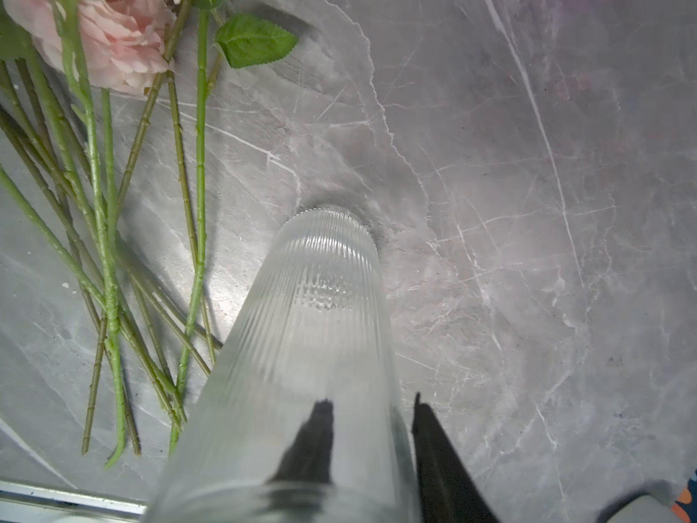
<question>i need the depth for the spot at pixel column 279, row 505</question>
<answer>6.0 centimeters</answer>
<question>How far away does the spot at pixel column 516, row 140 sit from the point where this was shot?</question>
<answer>22.8 centimeters</answer>
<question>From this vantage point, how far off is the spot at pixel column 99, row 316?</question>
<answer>24.6 centimeters</answer>
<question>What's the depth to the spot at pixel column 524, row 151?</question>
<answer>23.0 centimeters</answer>
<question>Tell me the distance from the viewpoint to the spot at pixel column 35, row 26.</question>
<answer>15.9 centimeters</answer>
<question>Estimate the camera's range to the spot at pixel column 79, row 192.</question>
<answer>21.6 centimeters</answer>
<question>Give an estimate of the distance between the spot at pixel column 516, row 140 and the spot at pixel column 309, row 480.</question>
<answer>25.9 centimeters</answer>
